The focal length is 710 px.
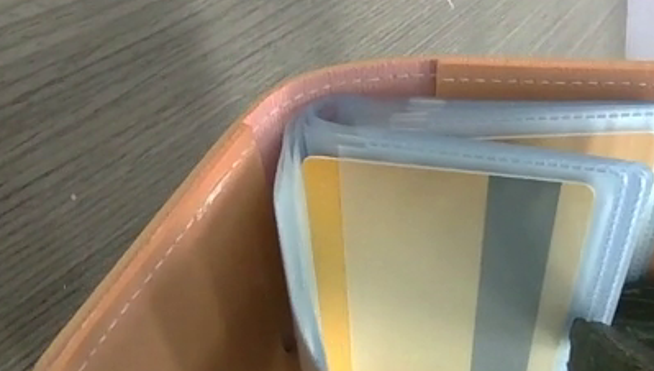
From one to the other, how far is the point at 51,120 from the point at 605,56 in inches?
20.83

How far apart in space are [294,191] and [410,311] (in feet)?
0.12

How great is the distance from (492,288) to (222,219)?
0.06 metres

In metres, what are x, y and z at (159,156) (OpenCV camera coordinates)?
(-0.043, -0.007, 0.190)

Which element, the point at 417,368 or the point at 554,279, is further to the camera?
the point at 417,368

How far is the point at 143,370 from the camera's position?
10.1cm

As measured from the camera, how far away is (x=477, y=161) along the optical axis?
12.0 centimetres

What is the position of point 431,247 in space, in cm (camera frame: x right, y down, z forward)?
(2.0, 1.2, 13.2)

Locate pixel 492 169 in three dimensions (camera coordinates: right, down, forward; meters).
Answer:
(0.029, -0.003, 0.120)

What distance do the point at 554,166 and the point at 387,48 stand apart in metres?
0.17

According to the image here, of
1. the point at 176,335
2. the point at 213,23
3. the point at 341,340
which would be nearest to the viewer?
the point at 176,335

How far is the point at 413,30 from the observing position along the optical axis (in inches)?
11.82

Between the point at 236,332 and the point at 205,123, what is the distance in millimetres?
93

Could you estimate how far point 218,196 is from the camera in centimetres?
11.2

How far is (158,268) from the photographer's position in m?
0.10

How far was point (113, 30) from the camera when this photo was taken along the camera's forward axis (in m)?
0.17

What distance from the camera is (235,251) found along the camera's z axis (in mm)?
118

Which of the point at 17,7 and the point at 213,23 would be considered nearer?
the point at 17,7

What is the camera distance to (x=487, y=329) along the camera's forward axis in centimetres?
14.3

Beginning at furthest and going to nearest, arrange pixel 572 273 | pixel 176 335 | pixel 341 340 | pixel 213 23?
pixel 213 23 → pixel 341 340 → pixel 572 273 → pixel 176 335

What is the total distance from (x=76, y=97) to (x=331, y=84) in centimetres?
6.9

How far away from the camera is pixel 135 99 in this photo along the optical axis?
0.595 ft

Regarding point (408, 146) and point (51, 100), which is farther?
point (51, 100)
